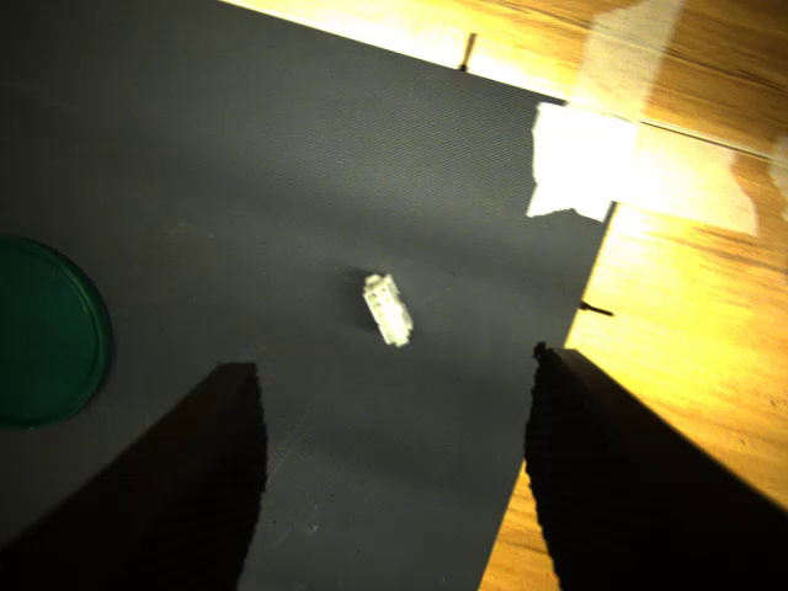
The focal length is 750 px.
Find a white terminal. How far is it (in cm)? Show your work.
Pixel: (382, 294)
Edge pixels: (373, 316), (402, 303)
Apparent span = sqrt((402 - 373)**2 + (316 - 303)**2) = 32 px
True span ~ 1.1 cm
Distance = focal length * true span / apparent span = 750 * 1.1 / 32 = 25.8 cm
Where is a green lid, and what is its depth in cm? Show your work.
Pixel: (56, 331)
Edge pixels: (56, 251), (56, 421)
Apparent span = 421 - 251 = 170 px
True span ~ 6.5 cm
Distance = focal length * true span / apparent span = 750 * 6.5 / 170 = 28.7 cm
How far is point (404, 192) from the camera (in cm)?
26.7
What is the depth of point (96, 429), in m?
0.289
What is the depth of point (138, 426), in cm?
28.9
